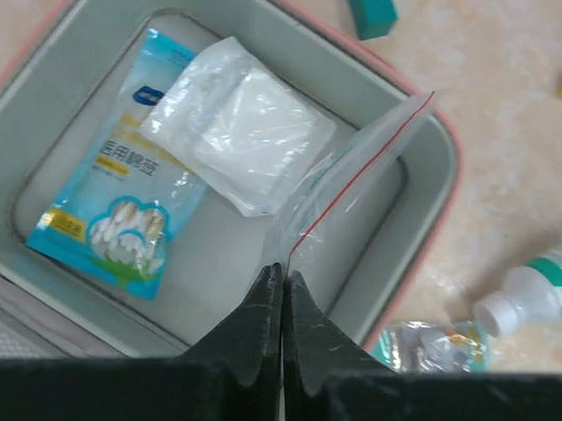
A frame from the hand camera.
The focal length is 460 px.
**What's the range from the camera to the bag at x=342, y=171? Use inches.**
The bag at x=342, y=171 sits 5.9 inches from the camera.

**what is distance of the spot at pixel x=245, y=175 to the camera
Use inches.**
The range from the camera to the spot at pixel x=245, y=175 is 12.5 inches.

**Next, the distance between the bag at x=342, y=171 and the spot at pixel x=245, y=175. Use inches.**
The distance separating the bag at x=342, y=171 and the spot at pixel x=245, y=175 is roughly 6.8 inches.

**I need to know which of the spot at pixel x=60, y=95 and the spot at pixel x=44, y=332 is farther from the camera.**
Seen from the camera, of the spot at pixel x=60, y=95 and the spot at pixel x=44, y=332 the further one is the spot at pixel x=60, y=95.

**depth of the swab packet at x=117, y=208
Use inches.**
Along the camera's viewing axis, the swab packet at x=117, y=208 is 12.0 inches out.

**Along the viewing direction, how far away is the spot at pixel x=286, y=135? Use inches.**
The camera is separated from the spot at pixel x=286, y=135 by 12.8 inches.

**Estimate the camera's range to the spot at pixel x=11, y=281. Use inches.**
The range from the camera to the spot at pixel x=11, y=281 is 9.9 inches.

